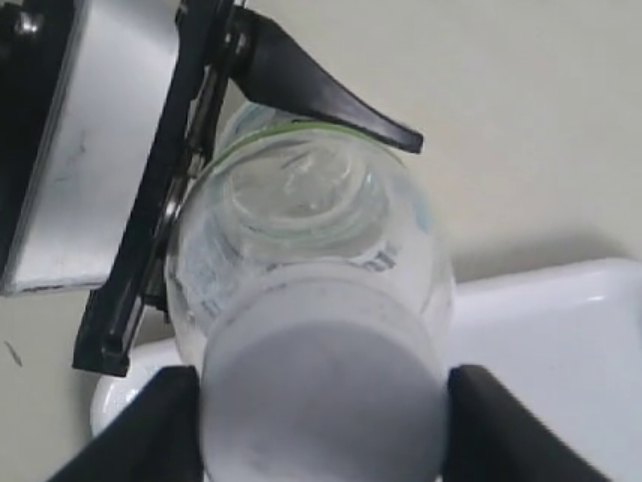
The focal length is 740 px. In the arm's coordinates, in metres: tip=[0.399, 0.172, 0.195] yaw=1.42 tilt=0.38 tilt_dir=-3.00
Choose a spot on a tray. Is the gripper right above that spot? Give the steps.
Tray: pixel (588, 380)
Going straight down, the gripper lands at: (363, 293)
Offset right in the picture ~ 0.099 m
Offset up in the picture ~ -0.034 m
Picture right, in the arm's axes = (cos(yaw), sin(yaw)) = (cos(1.42), sin(1.42)) = (0.150, 0.989)
Picture up, in the arm's axes = (-sin(yaw), cos(yaw)) = (-0.989, 0.150)
Move = offset right * picture right + offset up * picture up = 0.099 * (0.150, 0.989) + (-0.034) * (-0.989, 0.150) = (0.048, 0.093) m
Target = tip + move = (0.399, 0.172) + (0.048, 0.093) = (0.447, 0.265) m
Distance to move = sqrt(0.048**2 + 0.093**2) = 0.105 m
Lined up (within 0.02 m)? 0.105 >= 0.02, so no
